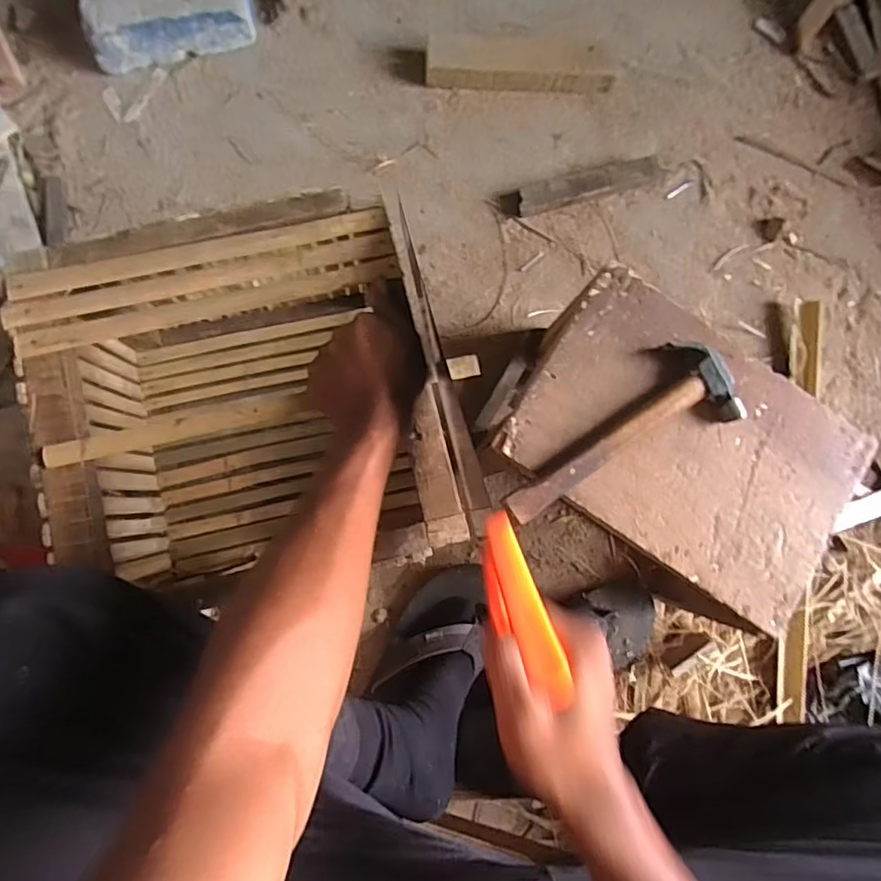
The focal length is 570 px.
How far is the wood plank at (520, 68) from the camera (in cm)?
80.6
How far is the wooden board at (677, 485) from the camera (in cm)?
54.1
